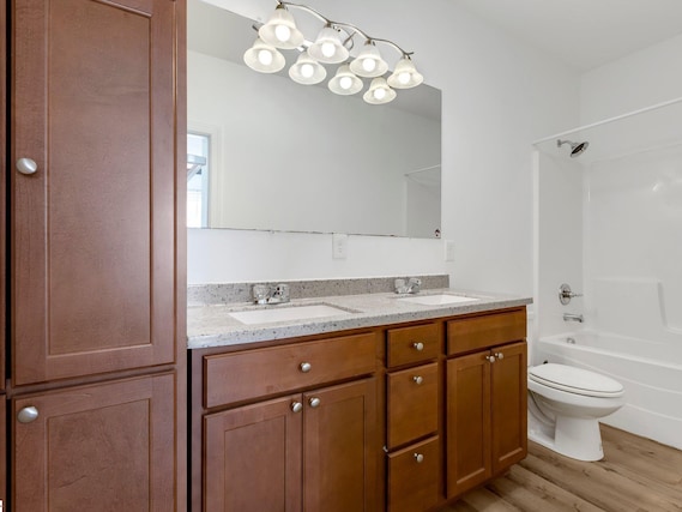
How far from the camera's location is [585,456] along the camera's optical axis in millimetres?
1986

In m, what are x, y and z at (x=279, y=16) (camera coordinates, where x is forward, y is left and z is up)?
(1.46, 0.24, 0.94)

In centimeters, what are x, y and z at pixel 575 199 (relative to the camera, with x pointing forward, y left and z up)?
(301, -195, 47)

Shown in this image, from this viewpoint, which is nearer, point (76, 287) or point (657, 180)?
point (76, 287)

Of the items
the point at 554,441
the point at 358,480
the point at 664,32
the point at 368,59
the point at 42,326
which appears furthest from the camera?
the point at 664,32

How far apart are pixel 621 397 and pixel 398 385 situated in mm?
1399

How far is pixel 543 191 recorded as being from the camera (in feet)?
8.91

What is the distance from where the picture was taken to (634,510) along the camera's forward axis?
5.17 ft

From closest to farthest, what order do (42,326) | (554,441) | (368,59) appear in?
1. (42,326)
2. (368,59)
3. (554,441)

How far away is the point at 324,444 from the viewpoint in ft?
3.76

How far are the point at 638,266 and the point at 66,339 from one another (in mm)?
3491

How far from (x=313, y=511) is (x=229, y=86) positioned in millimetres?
1587

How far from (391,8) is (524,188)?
4.92 feet

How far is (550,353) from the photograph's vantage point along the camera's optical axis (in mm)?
2572

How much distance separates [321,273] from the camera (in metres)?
1.76

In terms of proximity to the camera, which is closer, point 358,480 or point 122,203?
point 122,203

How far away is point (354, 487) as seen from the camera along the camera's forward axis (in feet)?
3.96

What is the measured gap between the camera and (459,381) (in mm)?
1511

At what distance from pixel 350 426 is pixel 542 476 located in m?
1.31

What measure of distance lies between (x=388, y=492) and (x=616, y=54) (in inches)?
135

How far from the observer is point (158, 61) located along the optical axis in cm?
90

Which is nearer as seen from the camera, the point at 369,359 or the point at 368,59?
the point at 369,359

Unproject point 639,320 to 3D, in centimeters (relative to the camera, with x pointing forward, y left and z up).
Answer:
(275, -228, -49)
